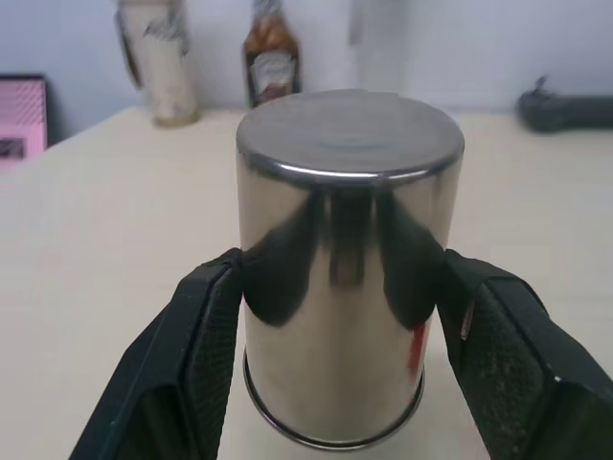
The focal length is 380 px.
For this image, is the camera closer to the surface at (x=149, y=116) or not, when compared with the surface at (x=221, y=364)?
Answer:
No
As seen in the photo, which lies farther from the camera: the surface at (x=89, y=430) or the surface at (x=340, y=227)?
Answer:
The surface at (x=340, y=227)
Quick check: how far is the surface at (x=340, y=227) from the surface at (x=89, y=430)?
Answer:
Approximately 53 mm
